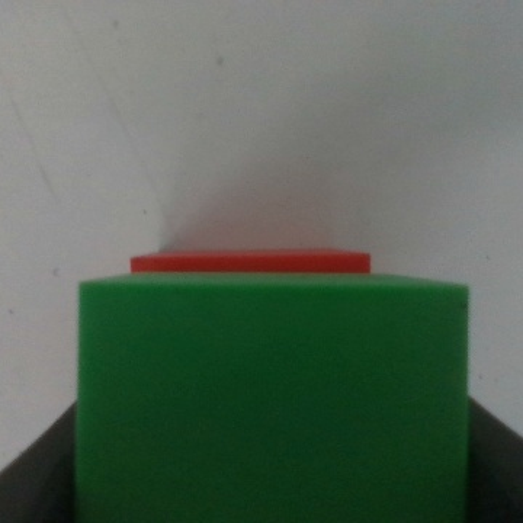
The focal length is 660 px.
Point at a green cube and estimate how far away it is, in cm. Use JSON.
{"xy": [270, 398], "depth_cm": 8.9}
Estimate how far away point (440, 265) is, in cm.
19.2
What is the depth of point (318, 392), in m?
0.089
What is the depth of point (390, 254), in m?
0.192
